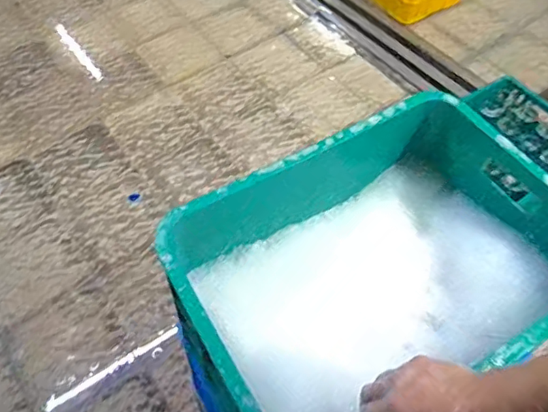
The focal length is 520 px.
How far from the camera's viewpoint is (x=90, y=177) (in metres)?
1.819

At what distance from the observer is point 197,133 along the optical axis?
1933 mm

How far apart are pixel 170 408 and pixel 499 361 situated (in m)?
0.976

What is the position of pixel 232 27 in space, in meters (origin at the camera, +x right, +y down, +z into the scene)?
(-0.193, -0.822, 2.321)

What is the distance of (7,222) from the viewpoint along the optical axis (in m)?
1.704

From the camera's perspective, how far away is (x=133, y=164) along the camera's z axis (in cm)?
185.4

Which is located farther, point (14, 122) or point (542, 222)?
point (14, 122)

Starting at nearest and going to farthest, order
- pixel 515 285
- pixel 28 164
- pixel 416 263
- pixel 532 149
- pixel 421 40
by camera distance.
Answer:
1. pixel 515 285
2. pixel 416 263
3. pixel 532 149
4. pixel 28 164
5. pixel 421 40

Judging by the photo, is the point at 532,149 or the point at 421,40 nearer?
the point at 532,149

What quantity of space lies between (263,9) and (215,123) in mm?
753

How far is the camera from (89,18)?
7.555ft

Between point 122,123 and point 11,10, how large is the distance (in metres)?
1.032

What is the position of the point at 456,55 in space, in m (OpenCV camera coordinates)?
(0.804, -0.673, 2.327)

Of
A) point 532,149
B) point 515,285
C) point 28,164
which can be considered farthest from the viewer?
point 28,164

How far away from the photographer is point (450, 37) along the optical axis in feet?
7.765

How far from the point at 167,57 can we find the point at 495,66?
1.438m

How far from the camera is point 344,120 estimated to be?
205.5 centimetres

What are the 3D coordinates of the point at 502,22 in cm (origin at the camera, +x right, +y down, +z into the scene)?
(106.6, -86.3, 245.3)

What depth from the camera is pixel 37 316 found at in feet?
5.088

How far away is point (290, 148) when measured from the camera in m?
1.956

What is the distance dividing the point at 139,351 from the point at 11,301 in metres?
0.433

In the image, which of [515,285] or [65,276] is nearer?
[515,285]

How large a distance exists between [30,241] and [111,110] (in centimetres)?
60.8
